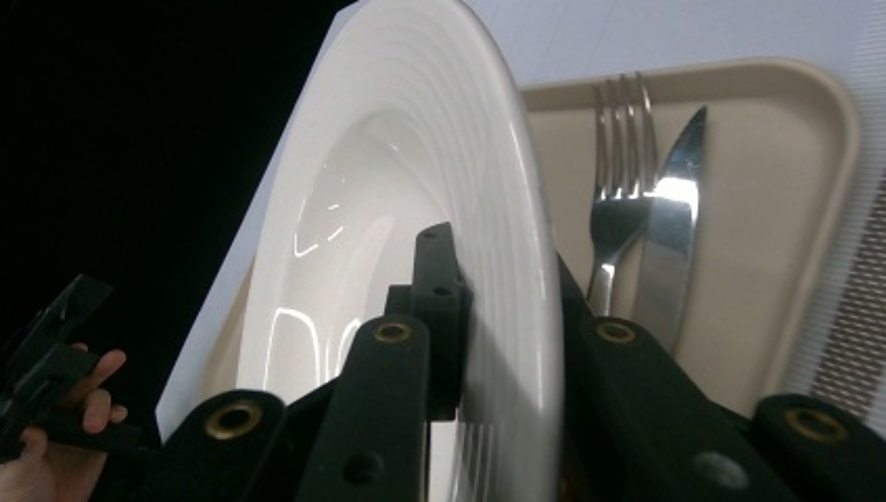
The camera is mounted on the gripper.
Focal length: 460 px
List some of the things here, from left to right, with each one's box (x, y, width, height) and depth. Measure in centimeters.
beige tray: [522, 59, 339, 355], 13.3 cm
silver fork: [587, 73, 73, 243], 16.8 cm
silver knife: [631, 107, 75, 244], 14.5 cm

